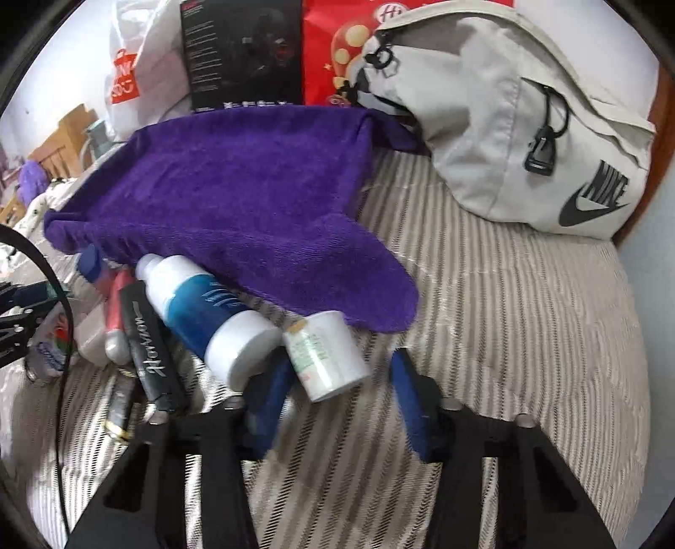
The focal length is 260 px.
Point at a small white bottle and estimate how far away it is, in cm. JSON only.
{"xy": [324, 355], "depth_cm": 9.9}
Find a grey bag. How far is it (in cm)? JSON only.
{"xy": [527, 135], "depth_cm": 12.0}
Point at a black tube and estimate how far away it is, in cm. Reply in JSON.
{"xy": [147, 342], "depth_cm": 10.4}
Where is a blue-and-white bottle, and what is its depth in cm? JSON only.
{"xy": [210, 312], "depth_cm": 9.8}
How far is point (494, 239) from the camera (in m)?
0.178
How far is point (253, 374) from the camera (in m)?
0.100
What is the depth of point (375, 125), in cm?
22.0
